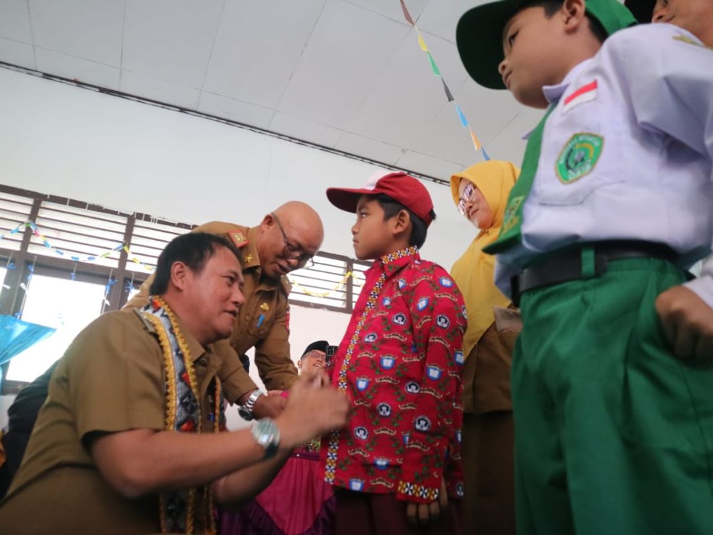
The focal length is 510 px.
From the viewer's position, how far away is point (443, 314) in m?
1.39

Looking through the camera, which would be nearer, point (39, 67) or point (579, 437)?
point (579, 437)

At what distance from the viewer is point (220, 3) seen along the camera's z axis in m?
3.36

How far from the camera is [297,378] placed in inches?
84.2

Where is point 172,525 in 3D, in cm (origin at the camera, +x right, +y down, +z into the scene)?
(-36, 50, 99)

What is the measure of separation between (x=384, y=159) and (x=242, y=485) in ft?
13.8

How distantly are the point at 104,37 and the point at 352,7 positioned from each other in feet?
6.12

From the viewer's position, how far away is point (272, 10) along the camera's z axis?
11.1 ft

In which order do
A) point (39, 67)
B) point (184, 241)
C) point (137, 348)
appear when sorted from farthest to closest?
point (39, 67), point (184, 241), point (137, 348)

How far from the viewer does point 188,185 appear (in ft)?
14.2

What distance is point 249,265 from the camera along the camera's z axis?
2.07 meters

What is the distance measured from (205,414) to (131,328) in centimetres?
31

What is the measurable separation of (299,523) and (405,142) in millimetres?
3440

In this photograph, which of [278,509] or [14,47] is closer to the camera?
[278,509]

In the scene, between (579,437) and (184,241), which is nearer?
(579,437)

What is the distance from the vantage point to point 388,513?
1232mm

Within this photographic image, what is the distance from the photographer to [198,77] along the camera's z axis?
13.4 feet

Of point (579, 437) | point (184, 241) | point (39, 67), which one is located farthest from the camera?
point (39, 67)

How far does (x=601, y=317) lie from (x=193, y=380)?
83 centimetres

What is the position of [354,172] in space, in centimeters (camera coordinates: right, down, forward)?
(-2, -92, 492)

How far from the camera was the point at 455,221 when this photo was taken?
17.2 feet

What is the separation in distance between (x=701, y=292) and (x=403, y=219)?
121 cm

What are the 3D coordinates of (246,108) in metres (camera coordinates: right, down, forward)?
(-0.95, -1.38, 4.40)
